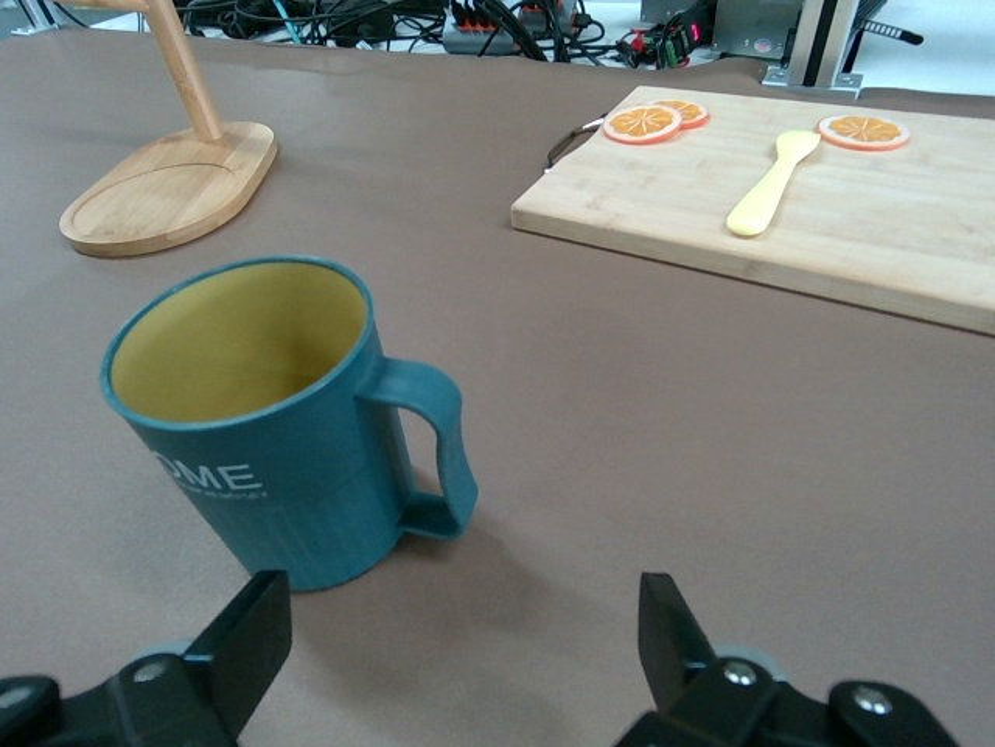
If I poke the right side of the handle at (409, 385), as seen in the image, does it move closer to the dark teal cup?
yes
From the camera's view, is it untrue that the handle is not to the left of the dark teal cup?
no
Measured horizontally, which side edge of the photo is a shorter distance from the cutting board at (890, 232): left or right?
right
